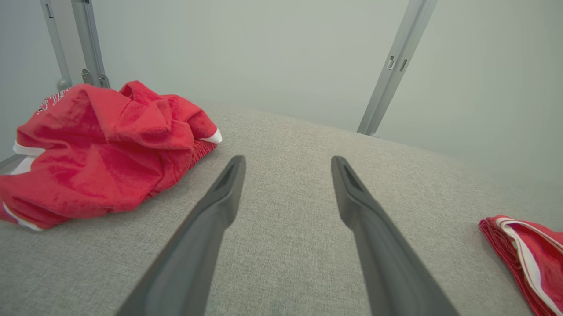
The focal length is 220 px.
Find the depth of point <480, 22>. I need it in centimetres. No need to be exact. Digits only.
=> 56
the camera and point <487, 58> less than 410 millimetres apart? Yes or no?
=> No.
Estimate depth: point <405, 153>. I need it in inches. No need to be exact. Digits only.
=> 16
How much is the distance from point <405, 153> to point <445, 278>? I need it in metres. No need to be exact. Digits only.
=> 0.26
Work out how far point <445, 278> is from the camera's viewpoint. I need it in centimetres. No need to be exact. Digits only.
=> 20
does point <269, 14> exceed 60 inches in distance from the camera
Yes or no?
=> No.
